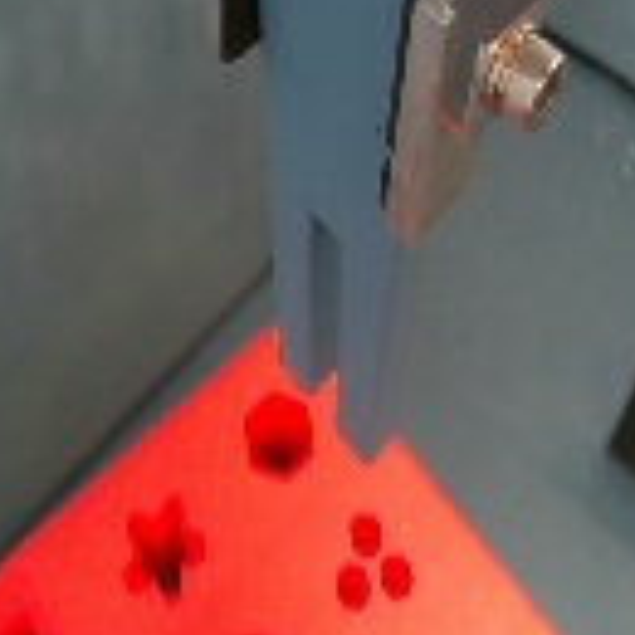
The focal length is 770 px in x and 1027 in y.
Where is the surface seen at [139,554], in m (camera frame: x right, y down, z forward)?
(-0.086, 0.085, 0.369)

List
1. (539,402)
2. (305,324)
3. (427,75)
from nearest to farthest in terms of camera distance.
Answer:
(427,75), (305,324), (539,402)

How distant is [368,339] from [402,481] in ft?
0.654

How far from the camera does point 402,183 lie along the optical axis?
0.129 m

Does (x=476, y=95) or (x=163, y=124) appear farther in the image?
(x=163, y=124)

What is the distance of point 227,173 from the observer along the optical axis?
18.62 inches

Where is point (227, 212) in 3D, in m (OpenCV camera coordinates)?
(-0.056, -0.049, 0.474)

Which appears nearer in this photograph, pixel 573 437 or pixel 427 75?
pixel 427 75

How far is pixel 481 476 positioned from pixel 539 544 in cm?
4.1

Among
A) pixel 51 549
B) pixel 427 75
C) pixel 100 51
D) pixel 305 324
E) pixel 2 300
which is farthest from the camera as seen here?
pixel 100 51

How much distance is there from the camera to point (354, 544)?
37.8cm

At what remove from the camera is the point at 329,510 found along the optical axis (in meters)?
0.369

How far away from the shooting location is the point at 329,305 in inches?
8.47

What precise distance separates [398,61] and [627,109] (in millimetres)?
520

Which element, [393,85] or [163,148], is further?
[163,148]

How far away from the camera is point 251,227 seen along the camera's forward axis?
485 millimetres

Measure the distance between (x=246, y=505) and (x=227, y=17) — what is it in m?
0.249

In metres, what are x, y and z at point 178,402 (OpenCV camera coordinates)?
(-0.082, 0.037, 0.453)

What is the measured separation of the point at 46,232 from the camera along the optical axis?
0.409 metres

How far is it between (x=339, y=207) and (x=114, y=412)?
11.80 inches

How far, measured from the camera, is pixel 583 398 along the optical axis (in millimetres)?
462

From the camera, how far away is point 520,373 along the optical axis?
0.469m

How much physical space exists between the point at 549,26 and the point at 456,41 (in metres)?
0.549
